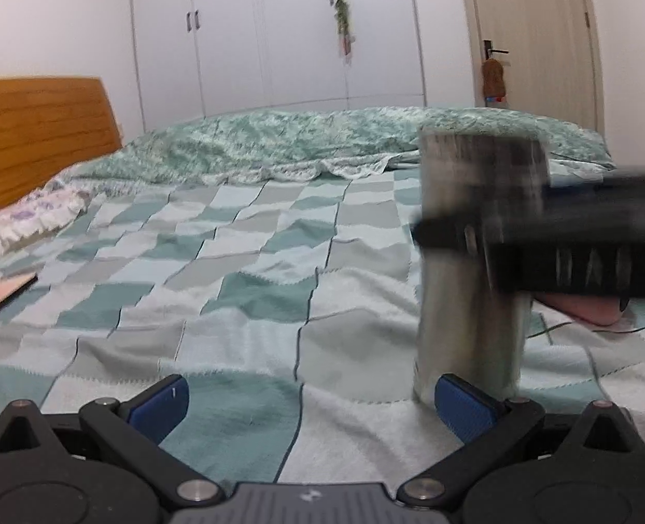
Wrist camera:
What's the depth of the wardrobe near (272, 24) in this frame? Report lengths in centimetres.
roughly 187.1 centimetres
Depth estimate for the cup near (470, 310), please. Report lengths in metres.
roughly 0.155 metres
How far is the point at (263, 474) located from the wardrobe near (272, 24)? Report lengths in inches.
roughly 88.3 inches
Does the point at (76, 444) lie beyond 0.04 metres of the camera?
yes
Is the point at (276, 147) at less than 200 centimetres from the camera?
yes
